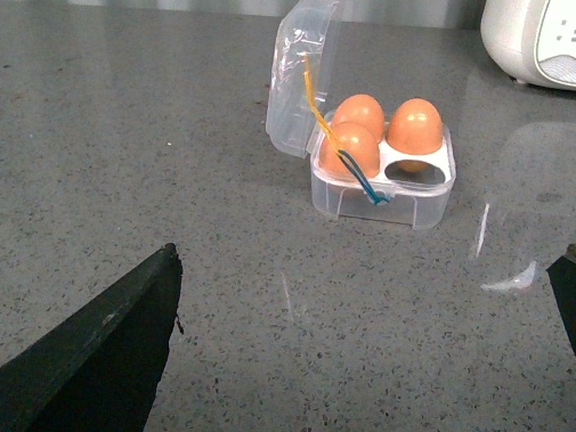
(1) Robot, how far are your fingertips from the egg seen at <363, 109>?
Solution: I estimate 9.4 inches.
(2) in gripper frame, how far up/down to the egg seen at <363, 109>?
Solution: It's 2.4 inches down.
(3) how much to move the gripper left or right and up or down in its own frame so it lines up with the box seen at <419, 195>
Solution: Shift 2.0 inches right and 3.7 inches down.
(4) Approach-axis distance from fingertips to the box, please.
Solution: Close to 6.5 inches.
